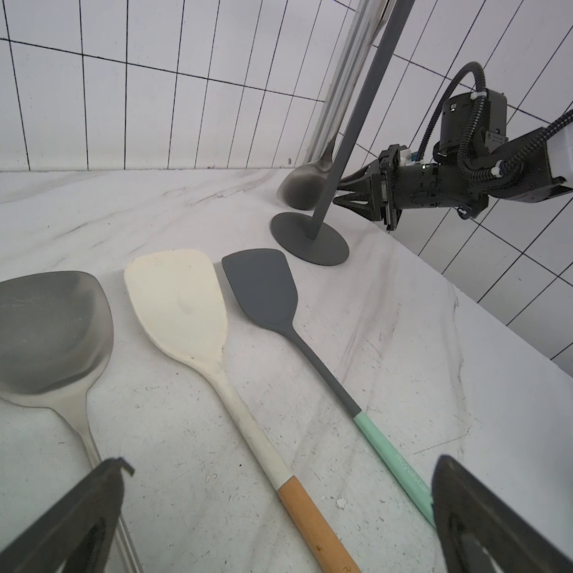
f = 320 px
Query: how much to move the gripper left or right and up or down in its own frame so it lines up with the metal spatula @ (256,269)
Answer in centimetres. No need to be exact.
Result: Left by 1 cm, down by 6 cm.
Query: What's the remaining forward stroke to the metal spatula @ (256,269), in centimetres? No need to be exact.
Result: Approx. 28 cm.
